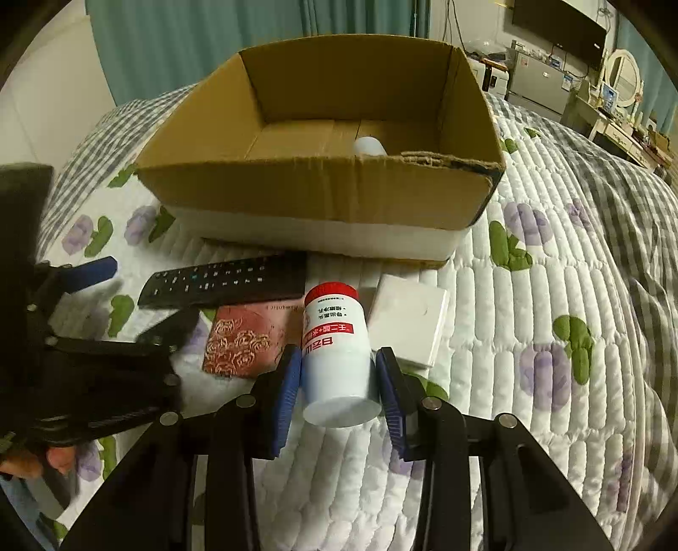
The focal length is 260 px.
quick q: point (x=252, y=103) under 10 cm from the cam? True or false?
false
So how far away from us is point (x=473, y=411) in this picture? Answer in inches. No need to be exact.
5 in
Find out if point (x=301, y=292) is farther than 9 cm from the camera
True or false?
true
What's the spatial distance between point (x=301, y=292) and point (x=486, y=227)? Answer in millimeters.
157 mm
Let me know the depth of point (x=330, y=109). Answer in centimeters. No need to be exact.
25 cm
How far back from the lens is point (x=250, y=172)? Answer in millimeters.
114 mm
